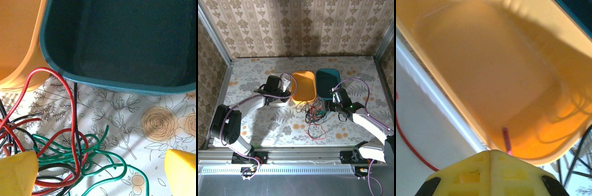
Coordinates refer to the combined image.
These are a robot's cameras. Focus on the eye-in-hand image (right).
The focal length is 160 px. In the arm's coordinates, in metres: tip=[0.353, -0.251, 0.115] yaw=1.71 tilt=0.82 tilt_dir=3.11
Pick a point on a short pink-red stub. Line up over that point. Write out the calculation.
Short pink-red stub: pixel (507, 140)
Where the gripper would land: (476, 159)
Error right in the picture ~ 0.035 m
Error up in the picture ~ 0.019 m
Picture right, in the arm's axes = (cos(yaw), sin(yaw)) = (cos(1.71), sin(1.71)) = (-0.139, 0.990)
Picture up, in the arm's axes = (-sin(yaw), cos(yaw)) = (-0.990, -0.139)
Move = error right * picture right + error up * picture up = 0.035 * (-0.139, 0.990) + 0.019 * (-0.990, -0.139) = (-0.024, 0.032) m
New position = tip + move = (0.353, -0.251) + (-0.024, 0.032) = (0.329, -0.219) m
Distance to move = sqrt((-0.024)**2 + 0.032**2) = 0.040 m
Lined up to begin with (within 0.02 m)? 0.040 >= 0.02, so no
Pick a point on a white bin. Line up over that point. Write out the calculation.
White bin: pixel (437, 99)
Where the gripper would land: (476, 159)
Error right in the picture ~ -0.039 m
Error up in the picture ~ 0.047 m
Picture right, in the arm's axes = (cos(yaw), sin(yaw)) = (cos(1.71), sin(1.71)) = (-0.139, 0.990)
Picture up, in the arm's axes = (-sin(yaw), cos(yaw)) = (-0.990, -0.139)
Move = error right * picture right + error up * picture up = -0.039 * (-0.139, 0.990) + 0.047 * (-0.990, -0.139) = (-0.041, -0.045) m
New position = tip + move = (0.353, -0.251) + (-0.041, -0.045) = (0.312, -0.296) m
Distance to move = sqrt((-0.041)**2 + (-0.045)**2) = 0.061 m
Lined up to begin with (within 0.02 m)? 0.061 >= 0.02, so no
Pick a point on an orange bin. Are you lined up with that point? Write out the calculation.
Orange bin: pixel (499, 74)
Where the gripper would land: (476, 159)
Error right in the picture ~ 0.029 m
Error up in the picture ~ 0.107 m
Picture right, in the arm's axes = (cos(yaw), sin(yaw)) = (cos(1.71), sin(1.71)) = (-0.139, 0.990)
Picture up, in the arm's axes = (-sin(yaw), cos(yaw)) = (-0.990, -0.139)
Move = error right * picture right + error up * picture up = 0.029 * (-0.139, 0.990) + 0.107 * (-0.990, -0.139) = (-0.110, 0.014) m
New position = tip + move = (0.353, -0.251) + (-0.110, 0.014) = (0.243, -0.237) m
Distance to move = sqrt((-0.110)**2 + 0.014**2) = 0.111 m
Lined up (within 0.02 m)? 0.111 >= 0.02, so no
